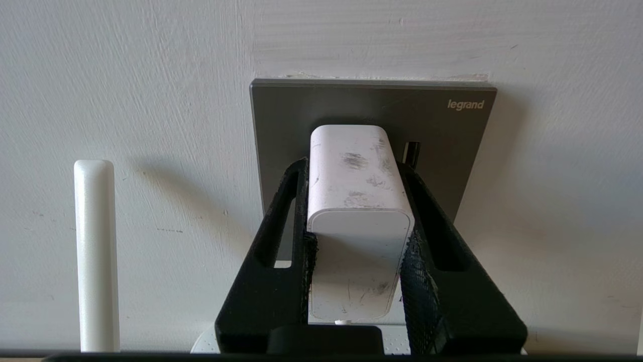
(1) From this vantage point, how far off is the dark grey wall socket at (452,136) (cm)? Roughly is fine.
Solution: 12 centimeters
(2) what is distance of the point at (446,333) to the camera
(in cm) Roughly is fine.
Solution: 7 centimeters
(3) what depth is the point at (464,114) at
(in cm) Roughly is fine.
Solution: 12 centimeters
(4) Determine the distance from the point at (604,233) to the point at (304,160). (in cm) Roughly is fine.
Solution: 16 centimeters
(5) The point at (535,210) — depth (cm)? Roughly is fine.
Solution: 15 centimeters
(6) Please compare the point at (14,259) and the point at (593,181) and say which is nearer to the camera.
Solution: The point at (593,181)
